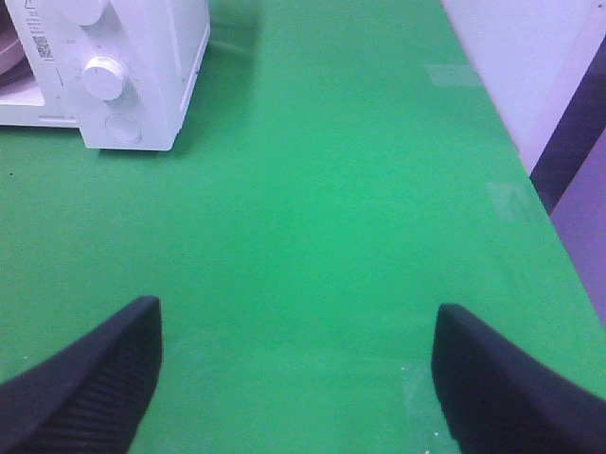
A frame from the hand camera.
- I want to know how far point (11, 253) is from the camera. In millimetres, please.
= 428
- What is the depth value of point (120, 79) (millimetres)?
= 432
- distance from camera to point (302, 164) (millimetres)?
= 520
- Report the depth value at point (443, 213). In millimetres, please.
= 475
